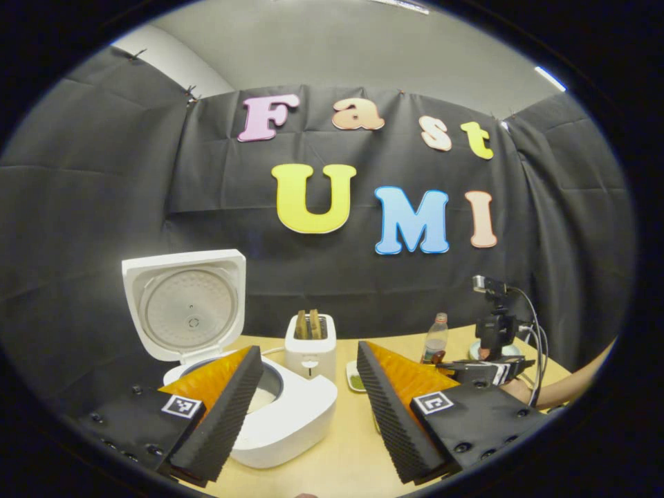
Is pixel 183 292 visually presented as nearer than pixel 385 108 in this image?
Yes

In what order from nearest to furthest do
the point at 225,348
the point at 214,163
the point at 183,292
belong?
the point at 183,292 < the point at 225,348 < the point at 214,163

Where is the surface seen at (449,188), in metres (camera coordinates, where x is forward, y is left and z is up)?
(0.925, -0.574, 0.329)

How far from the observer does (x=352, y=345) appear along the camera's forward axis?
790 millimetres

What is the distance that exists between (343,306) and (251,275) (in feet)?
1.378

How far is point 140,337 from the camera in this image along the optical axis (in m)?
0.267

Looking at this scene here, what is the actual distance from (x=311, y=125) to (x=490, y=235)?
108.0 centimetres

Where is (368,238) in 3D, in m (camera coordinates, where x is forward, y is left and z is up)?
(0.917, -0.153, 0.051)

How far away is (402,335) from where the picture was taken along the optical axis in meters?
0.936

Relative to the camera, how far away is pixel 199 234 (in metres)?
0.845

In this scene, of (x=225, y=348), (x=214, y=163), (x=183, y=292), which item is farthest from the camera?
(x=214, y=163)

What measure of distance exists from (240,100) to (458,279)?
152.0cm

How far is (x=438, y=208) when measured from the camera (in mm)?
923

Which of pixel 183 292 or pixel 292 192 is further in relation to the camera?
pixel 292 192

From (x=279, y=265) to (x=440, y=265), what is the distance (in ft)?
2.366

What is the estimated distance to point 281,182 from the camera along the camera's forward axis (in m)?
0.882

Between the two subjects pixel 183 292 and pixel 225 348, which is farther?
pixel 225 348

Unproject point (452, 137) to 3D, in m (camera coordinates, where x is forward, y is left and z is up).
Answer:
(0.921, -0.677, 0.679)

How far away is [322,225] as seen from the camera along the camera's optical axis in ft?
2.963

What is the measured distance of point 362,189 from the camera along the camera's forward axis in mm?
912

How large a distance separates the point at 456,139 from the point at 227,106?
48.67 inches

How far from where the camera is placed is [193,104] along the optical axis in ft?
2.646

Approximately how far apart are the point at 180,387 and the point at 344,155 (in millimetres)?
1016
